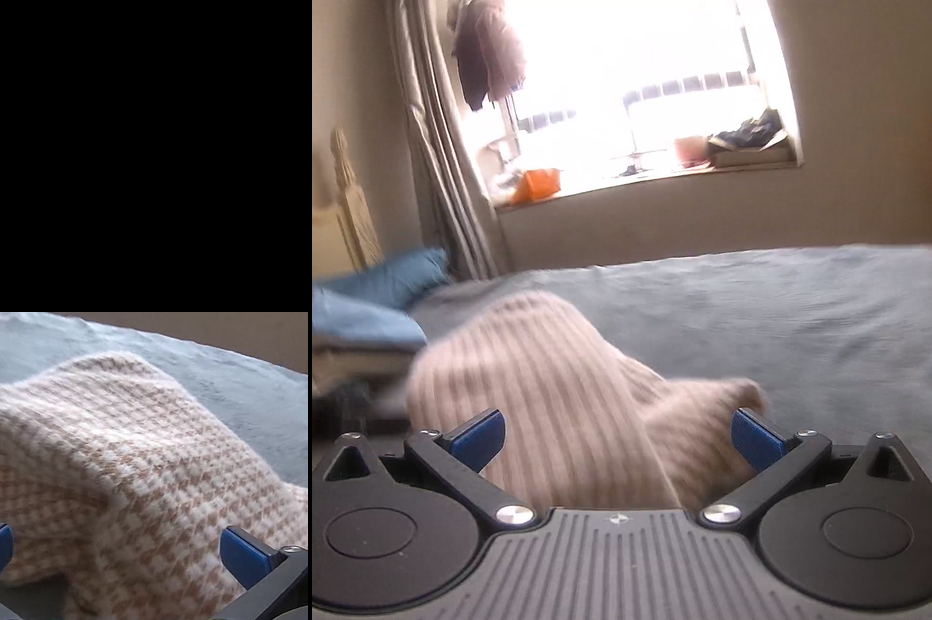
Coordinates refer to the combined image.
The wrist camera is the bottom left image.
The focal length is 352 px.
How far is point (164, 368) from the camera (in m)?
0.635
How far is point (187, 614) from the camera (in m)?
0.174
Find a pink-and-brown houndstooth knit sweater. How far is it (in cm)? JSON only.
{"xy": [106, 438], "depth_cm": 22.4}
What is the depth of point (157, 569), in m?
0.182
